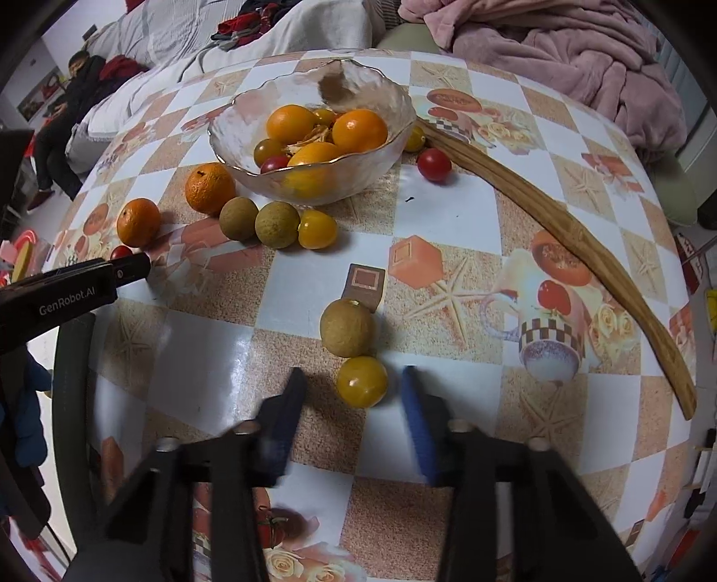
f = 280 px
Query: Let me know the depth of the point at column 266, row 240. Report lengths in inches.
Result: 6 in
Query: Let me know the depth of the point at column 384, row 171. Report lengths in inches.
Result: 6 in
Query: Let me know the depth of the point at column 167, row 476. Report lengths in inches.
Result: 2 in
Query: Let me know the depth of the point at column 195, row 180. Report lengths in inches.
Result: 6 in
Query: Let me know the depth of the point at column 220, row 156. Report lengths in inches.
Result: 5 in
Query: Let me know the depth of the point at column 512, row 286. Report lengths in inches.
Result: 5 in
